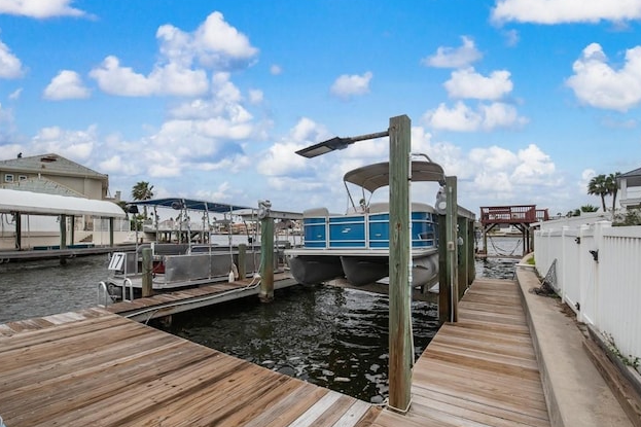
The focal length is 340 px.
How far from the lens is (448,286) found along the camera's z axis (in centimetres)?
593

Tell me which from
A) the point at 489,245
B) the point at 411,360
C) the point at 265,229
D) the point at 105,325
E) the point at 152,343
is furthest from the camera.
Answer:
the point at 489,245

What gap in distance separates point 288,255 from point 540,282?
20.2 feet

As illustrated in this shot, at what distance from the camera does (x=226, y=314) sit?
9402mm

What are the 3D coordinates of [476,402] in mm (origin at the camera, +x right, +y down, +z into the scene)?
(1435, 1737, 3137)

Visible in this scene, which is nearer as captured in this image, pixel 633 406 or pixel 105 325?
pixel 633 406

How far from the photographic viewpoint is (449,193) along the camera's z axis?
580 centimetres

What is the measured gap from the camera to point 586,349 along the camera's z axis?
3392 millimetres

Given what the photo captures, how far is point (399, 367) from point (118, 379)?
3.23m

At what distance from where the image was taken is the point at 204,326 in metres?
8.47

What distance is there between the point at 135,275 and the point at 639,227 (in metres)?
11.5

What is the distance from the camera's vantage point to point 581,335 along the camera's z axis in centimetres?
389

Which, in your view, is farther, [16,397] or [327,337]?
[327,337]

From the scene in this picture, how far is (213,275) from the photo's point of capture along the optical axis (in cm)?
1079

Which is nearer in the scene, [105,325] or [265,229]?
[105,325]

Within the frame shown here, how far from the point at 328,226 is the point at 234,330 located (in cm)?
335

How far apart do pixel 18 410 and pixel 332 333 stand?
566cm

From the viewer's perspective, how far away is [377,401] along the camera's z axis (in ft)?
15.8

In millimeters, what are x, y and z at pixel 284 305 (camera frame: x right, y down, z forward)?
(-1102, 2820, 10555)

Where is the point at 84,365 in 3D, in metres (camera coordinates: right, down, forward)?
(-3.01, 1.95, 4.41)

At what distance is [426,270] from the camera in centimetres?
697

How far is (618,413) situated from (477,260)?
26349 millimetres

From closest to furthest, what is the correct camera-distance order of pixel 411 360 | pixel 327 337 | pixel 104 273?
pixel 411 360 < pixel 327 337 < pixel 104 273
